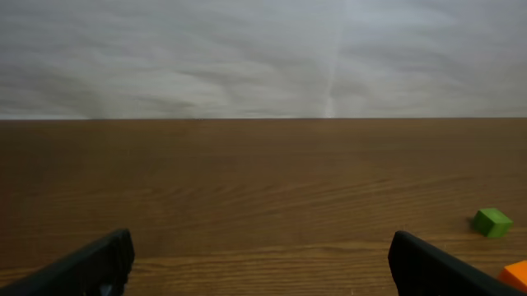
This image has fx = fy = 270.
Measured only along the gripper's pointing direction, how far away from the fingertips is the green cube at pixel (x=492, y=223)?
=> 0.207 m.
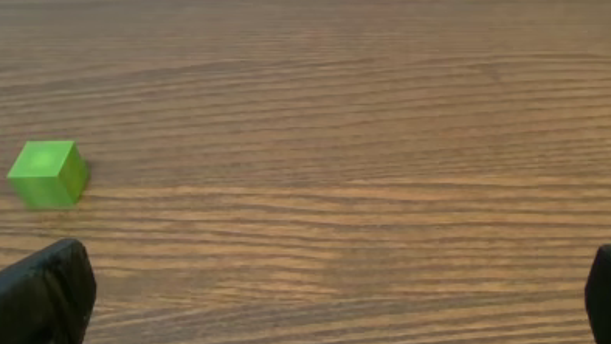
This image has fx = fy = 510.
Measured only along the gripper's pointing direction, how far away from the fingertips is the green cube at pixel (x=48, y=174)?
=> 0.144 m.
